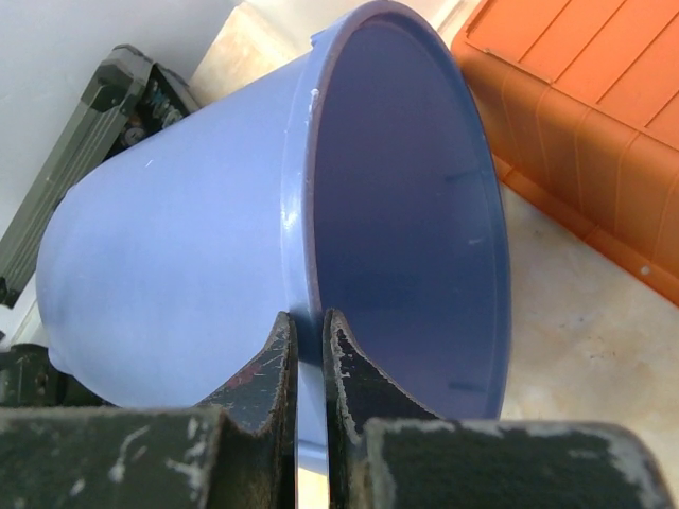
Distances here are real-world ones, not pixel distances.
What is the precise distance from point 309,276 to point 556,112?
18.6 centimetres

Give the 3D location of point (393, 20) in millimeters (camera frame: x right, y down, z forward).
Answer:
(23, -101, 198)

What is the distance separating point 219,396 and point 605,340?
0.287 m

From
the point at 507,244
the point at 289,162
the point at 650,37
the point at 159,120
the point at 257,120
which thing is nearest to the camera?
the point at 289,162

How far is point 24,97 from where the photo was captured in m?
0.616

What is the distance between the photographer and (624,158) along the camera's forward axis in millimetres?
221

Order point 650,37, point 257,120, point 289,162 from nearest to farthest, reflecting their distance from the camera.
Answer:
point 289,162 → point 257,120 → point 650,37

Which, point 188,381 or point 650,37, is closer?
point 188,381

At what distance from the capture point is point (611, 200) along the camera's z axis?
262mm

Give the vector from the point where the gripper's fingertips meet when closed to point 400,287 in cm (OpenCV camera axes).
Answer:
(4.3, -0.2, 12.2)

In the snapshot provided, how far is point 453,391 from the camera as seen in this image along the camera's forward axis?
0.254 meters

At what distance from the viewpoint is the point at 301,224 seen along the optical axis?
5.02 inches

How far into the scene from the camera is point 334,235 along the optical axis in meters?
0.256

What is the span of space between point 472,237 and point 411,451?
26.6cm

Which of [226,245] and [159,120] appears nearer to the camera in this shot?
[226,245]

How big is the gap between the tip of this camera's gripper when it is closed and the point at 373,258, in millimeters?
123

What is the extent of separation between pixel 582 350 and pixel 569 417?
44 millimetres

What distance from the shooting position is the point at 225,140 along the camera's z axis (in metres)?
0.160

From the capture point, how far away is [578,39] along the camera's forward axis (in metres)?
0.241

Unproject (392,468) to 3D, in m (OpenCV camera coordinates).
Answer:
(0.004, 0.015, 0.032)

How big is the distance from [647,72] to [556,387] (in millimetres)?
193

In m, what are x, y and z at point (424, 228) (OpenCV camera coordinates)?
(0.051, -0.015, 0.277)

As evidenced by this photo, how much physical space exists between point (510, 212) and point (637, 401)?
14.9cm

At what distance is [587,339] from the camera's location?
29.9 centimetres

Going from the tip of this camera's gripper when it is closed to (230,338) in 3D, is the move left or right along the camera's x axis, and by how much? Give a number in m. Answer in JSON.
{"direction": "left", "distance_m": 0.027}

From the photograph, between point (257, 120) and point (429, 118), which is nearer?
point (257, 120)

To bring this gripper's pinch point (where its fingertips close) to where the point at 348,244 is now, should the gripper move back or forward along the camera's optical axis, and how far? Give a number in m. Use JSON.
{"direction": "forward", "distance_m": 0.111}
